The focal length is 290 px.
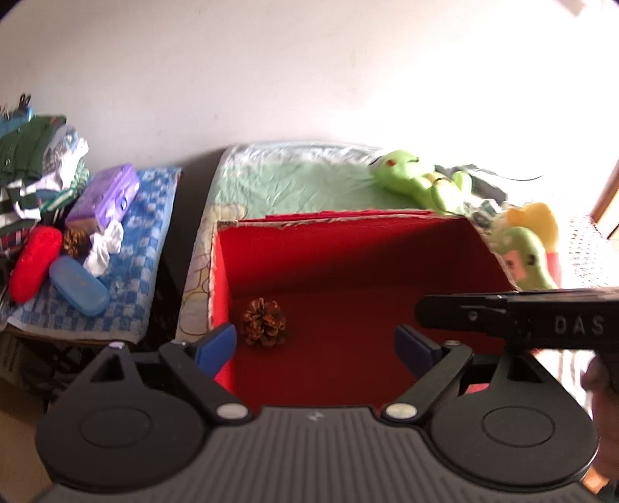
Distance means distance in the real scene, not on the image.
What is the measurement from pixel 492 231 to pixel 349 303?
345 mm

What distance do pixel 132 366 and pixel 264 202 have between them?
46.3cm

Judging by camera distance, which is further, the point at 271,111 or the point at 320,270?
the point at 271,111

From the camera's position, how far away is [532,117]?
651 millimetres

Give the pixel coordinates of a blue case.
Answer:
(79, 286)

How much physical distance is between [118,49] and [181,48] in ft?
0.54

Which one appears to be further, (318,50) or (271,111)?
(271,111)

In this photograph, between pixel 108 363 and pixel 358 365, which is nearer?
pixel 108 363

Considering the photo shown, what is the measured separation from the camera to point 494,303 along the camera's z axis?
0.11 metres

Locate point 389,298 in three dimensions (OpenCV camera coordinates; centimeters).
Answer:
(10.1, 5.8, 39.8)

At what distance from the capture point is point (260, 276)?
1.120 ft

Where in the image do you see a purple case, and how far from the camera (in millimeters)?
[105, 197], 407 millimeters

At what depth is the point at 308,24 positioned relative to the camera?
461mm

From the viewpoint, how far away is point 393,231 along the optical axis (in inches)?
12.91

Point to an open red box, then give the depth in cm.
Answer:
[348,248], 33.4 cm

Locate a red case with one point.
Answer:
(34, 263)

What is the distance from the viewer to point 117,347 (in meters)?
0.08

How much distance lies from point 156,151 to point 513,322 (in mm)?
785

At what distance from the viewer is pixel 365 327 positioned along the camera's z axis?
0.36 meters

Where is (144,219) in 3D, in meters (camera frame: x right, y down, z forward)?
(-0.327, -0.071, 0.469)

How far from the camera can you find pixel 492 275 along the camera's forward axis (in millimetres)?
292
